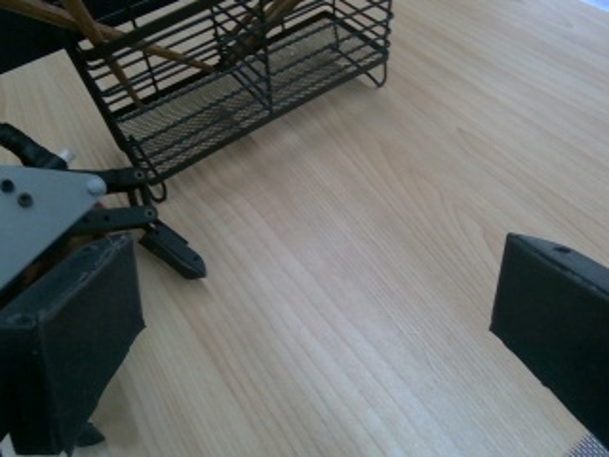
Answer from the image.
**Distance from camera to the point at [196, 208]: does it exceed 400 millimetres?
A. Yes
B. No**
B

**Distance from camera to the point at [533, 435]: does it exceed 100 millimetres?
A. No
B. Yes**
B

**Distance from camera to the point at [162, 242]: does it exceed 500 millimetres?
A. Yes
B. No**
B

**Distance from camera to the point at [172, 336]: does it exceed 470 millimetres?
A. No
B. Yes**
A

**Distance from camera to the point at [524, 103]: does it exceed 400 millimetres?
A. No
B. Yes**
A

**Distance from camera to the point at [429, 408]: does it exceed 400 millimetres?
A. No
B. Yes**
A

